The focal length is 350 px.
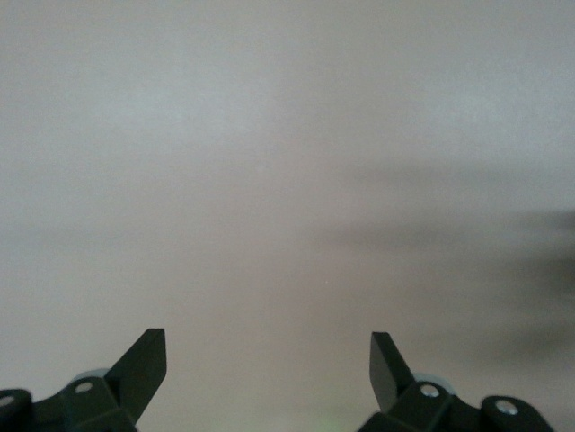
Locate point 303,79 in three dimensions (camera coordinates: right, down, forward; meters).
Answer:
(0.018, -0.200, 0.497)

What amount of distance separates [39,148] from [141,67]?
0.20 m

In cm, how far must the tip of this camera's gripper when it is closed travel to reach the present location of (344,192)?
39.1

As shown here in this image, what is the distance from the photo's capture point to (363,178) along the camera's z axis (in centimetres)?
52.4

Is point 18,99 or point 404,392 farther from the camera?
point 18,99

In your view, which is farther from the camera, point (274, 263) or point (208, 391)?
point (208, 391)

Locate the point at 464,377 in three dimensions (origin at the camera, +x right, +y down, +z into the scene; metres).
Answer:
(0.296, 0.267, 0.586)

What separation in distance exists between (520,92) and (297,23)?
33.1 centimetres

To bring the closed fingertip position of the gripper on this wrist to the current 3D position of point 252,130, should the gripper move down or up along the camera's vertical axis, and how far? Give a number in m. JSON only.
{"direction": "up", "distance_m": 0.193}

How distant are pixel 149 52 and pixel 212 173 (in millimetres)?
191

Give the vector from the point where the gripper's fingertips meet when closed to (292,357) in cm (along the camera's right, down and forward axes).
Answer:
(1.4, 17.1, 42.5)

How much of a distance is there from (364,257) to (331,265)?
5.3 cm

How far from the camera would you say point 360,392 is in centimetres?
59.9

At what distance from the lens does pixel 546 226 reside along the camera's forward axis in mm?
530

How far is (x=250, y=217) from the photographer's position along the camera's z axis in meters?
0.54

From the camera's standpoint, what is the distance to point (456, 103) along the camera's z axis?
0.50 m

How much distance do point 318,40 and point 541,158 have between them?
369 mm

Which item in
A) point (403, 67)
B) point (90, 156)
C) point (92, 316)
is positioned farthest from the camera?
point (92, 316)

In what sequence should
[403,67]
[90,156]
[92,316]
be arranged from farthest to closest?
1. [92,316]
2. [90,156]
3. [403,67]

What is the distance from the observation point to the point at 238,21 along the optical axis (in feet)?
1.58

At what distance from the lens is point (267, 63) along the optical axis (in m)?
0.49

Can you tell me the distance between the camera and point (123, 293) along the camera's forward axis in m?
0.58

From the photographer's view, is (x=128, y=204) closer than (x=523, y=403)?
No

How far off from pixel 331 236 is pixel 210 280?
0.679 feet

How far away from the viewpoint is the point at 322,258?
1.812 feet

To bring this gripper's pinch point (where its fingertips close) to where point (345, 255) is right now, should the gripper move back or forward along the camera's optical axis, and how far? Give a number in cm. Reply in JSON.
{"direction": "forward", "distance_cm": 38.5}

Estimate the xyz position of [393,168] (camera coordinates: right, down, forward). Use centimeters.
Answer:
(15.5, -7.6, 52.0)
